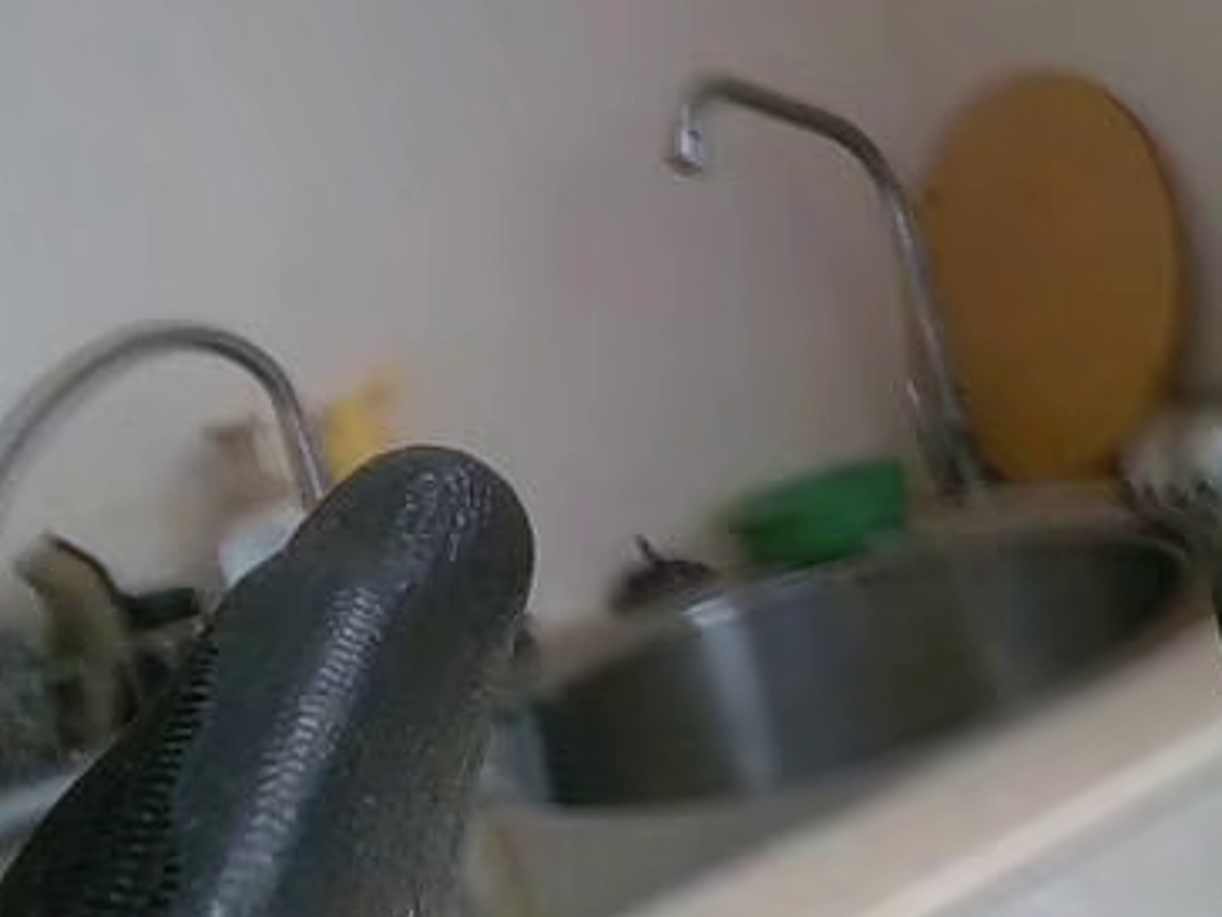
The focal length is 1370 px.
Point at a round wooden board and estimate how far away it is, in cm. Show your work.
Pixel: (1055, 236)
Opposite edges: (1019, 79), (1106, 469)
Apparent size = √((1106 − 1019)² + (469 − 79)²) = 400 px
True size ≈ 26.4 cm
Depth = focal length × true size ÷ apparent size = 1370 × 26.4 ÷ 400 = 90.4 cm
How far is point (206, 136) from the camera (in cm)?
87.1
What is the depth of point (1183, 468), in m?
0.75
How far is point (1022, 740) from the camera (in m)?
0.49
